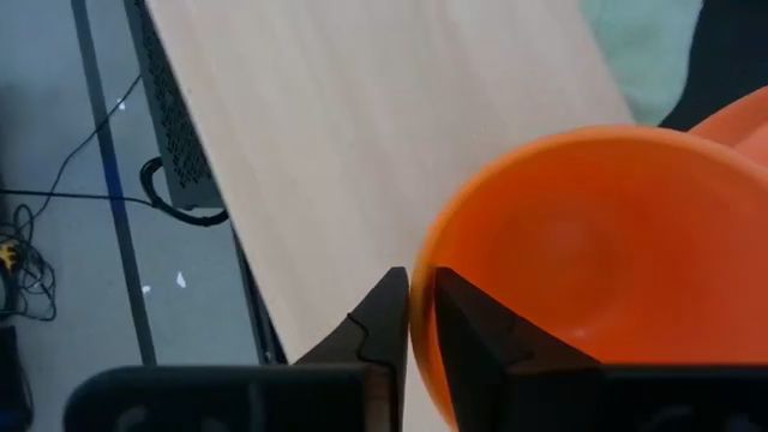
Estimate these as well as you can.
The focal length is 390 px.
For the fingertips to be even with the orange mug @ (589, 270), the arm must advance 3 centimetres.
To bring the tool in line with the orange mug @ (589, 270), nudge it right.
